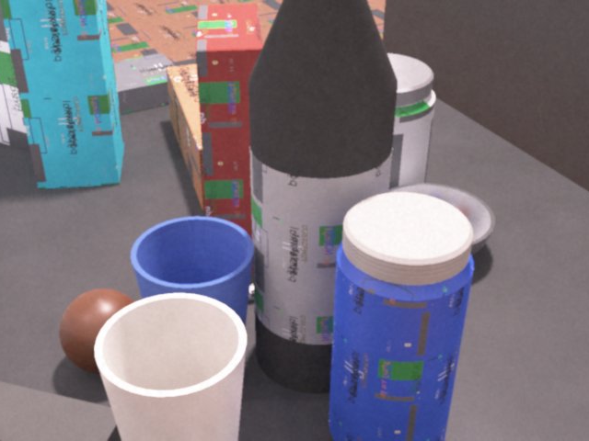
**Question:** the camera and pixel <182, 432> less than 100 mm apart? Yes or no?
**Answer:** no

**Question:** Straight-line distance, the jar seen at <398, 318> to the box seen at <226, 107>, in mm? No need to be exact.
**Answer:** My estimate is 201 mm.

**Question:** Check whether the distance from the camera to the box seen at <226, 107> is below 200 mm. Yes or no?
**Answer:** no

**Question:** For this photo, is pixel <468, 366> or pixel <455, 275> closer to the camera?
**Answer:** I'd say pixel <455, 275>.

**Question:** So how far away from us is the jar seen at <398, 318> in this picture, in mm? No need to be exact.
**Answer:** I'd say 352 mm.

